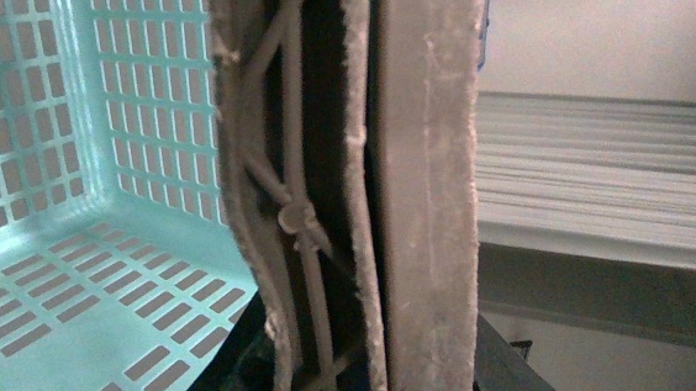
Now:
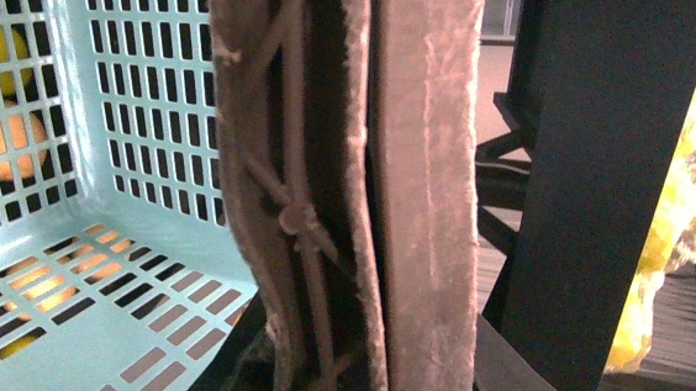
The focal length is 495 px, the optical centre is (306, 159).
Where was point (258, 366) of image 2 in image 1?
[258, 365]
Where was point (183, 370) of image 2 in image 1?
[186, 368]
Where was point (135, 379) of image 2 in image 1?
[139, 377]
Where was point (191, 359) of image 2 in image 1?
[195, 357]
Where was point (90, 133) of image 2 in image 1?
[95, 132]
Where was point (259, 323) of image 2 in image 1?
[260, 322]
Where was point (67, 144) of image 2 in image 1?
[72, 143]
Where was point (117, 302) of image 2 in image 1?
[122, 301]
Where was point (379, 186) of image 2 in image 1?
moved
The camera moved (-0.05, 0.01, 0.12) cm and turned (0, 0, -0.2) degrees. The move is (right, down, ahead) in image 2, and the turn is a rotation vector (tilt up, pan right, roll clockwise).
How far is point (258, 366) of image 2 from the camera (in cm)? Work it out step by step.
In image 1: (258, 365)
Lens distortion: small
Without the rotation = (258, 365) rotated by (0, 0, 0.2) degrees = (257, 365)
Disparity in x = 257 - 258 = -1 px, too small to triangulate
Depth by eye ~ 7.5 cm
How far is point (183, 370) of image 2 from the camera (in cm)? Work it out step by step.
In image 1: (186, 368)
Lens distortion: small
Without the rotation = (186, 368) rotated by (0, 0, 0.2) degrees = (185, 368)
Disparity in x = 185 - 183 = 2 px, too small to triangulate
Depth by eye ~ 25.3 cm
